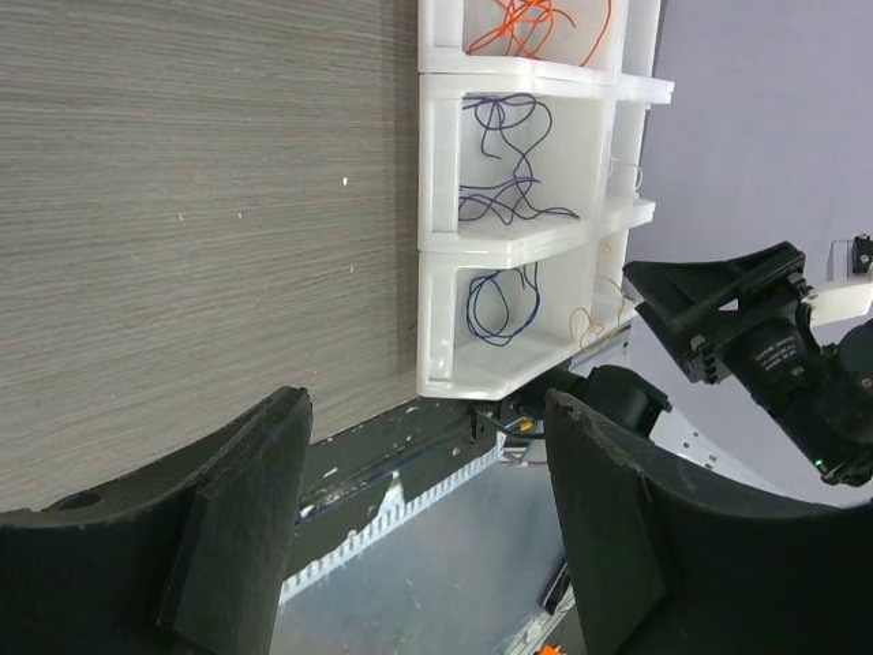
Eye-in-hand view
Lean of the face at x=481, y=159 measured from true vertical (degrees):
89
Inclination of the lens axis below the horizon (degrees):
38
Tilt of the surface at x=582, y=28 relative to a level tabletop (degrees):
86
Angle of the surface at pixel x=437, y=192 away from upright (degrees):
45
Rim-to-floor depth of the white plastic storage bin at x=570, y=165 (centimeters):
7
